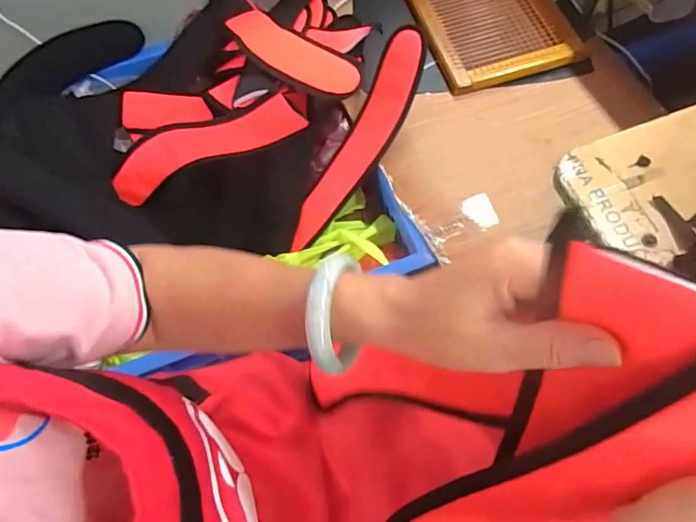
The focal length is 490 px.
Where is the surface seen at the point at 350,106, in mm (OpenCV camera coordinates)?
(6, -263, 831)

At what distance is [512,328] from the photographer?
0.225 m

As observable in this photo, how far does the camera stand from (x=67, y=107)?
873 millimetres

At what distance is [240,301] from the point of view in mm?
316

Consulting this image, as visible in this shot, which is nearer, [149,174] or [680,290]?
[680,290]

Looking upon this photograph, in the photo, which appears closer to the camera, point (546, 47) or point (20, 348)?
point (20, 348)

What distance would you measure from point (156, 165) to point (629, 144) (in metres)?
0.677

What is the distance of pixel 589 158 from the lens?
0.450 meters

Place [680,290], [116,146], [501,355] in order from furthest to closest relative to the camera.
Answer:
[116,146]
[501,355]
[680,290]

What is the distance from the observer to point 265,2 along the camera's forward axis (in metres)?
0.925

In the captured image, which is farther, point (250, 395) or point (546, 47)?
point (546, 47)

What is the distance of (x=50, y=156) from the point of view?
0.859 meters

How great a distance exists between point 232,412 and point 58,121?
2.109ft

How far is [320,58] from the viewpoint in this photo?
626mm

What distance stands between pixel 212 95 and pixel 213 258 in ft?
1.661

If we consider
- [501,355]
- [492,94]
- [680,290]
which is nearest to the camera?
[680,290]

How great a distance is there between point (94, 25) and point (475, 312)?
929 millimetres

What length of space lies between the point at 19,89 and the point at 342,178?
560 mm

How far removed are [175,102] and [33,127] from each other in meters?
0.225

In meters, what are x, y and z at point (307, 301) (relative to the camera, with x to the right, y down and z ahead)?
(-0.024, 0.025, 0.299)

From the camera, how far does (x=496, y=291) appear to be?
0.749 feet

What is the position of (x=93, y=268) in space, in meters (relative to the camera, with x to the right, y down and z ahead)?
(-0.163, 0.004, 0.330)

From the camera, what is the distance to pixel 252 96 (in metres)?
0.634
